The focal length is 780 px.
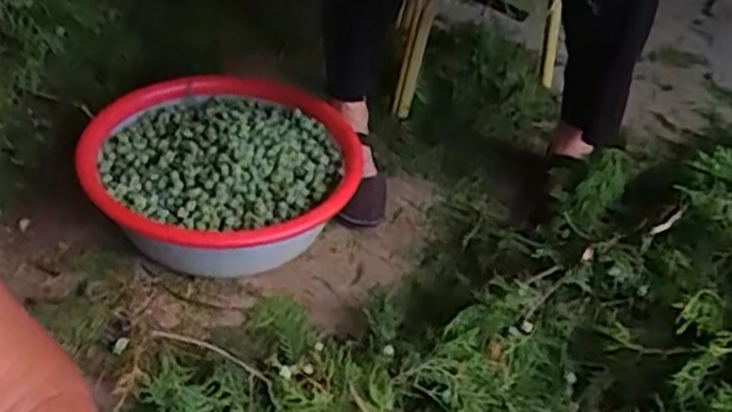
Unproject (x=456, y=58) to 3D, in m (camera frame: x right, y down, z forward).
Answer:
(0.163, -0.263, 1.398)

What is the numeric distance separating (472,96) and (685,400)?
73.8 centimetres

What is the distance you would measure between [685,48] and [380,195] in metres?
0.885

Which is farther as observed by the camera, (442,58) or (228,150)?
(442,58)

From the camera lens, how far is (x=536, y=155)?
4.192 ft

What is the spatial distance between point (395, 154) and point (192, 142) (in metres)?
0.364

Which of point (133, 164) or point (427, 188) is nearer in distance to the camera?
point (133, 164)

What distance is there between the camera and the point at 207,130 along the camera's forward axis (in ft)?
3.480

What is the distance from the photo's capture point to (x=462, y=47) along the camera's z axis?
1.388 metres

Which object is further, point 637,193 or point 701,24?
point 701,24

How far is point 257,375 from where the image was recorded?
836mm

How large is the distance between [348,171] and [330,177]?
0.027 metres

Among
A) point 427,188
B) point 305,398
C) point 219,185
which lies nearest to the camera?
point 305,398

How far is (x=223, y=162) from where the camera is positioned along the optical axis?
100.7cm

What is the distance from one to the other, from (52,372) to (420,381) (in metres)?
0.574

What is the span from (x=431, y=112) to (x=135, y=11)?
1.729 ft

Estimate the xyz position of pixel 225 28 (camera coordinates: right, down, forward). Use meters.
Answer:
(-0.240, -0.303, 1.332)

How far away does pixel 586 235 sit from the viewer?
1028mm

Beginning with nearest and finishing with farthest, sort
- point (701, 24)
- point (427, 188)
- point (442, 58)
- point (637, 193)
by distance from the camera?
point (637, 193)
point (427, 188)
point (442, 58)
point (701, 24)

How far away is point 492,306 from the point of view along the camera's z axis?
905 millimetres

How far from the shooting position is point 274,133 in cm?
109.0

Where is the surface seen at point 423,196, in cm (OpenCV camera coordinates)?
(8.9, -1.4, 119.4)

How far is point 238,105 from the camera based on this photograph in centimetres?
111.4
